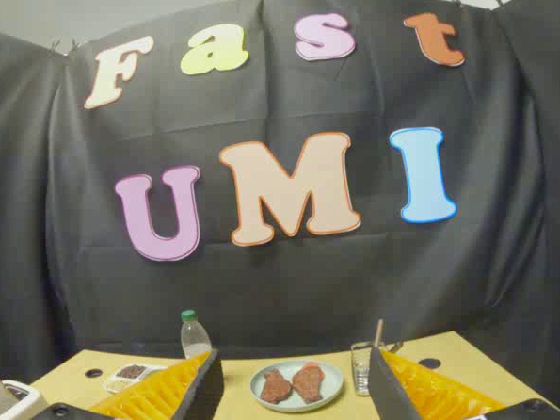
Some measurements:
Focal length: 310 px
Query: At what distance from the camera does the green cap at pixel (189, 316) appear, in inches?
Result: 22.8in
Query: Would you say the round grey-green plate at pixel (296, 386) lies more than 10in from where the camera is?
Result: yes
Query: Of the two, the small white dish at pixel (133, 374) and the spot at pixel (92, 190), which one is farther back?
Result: the spot at pixel (92, 190)
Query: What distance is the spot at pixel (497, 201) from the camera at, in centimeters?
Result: 70.7cm
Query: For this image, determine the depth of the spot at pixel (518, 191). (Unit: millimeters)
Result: 707mm
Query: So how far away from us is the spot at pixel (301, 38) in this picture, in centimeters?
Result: 80.9cm
